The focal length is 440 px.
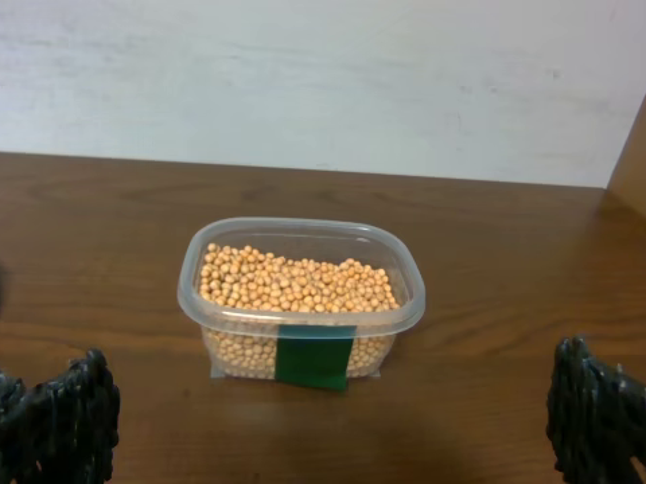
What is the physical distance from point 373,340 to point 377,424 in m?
0.055

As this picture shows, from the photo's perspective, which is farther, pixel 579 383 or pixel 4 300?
pixel 4 300

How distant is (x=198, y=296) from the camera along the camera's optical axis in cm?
26.2

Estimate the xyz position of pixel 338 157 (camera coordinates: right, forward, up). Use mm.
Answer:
(22, 619, 119)

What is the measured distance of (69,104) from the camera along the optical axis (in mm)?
542

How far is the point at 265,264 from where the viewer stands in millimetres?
324

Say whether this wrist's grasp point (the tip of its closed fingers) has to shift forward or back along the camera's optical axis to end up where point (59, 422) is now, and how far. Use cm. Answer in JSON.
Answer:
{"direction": "back", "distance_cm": 1.7}

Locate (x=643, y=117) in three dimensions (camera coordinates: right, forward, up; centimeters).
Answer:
(46.3, 62.2, 17.9)

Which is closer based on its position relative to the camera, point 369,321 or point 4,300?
point 369,321

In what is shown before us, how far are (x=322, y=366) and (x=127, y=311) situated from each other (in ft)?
0.555

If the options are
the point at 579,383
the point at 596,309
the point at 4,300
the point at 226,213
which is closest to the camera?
the point at 579,383

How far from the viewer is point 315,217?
1.669ft

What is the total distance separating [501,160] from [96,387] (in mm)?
660

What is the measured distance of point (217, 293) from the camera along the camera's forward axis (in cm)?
28.3

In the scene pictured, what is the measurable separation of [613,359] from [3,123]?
71.2cm

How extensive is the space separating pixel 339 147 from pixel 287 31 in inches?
6.43

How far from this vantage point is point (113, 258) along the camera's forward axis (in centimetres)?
40.1

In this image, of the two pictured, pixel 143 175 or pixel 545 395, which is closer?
pixel 545 395

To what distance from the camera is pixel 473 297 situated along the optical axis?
1.339 ft

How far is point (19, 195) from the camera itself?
481mm

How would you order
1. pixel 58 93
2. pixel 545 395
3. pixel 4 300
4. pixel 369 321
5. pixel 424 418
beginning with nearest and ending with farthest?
pixel 369 321, pixel 424 418, pixel 545 395, pixel 4 300, pixel 58 93

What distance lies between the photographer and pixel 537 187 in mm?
663

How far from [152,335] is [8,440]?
27.4cm

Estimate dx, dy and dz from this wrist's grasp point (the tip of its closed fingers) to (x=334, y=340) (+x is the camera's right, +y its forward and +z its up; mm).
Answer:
(7, 172, -26)

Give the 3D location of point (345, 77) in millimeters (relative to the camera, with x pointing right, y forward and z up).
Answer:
(29, 562, 213)

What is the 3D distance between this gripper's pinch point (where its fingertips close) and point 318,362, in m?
0.190

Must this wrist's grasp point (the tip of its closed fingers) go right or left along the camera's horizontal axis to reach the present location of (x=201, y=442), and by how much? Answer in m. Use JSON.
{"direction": "left", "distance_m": 0.072}
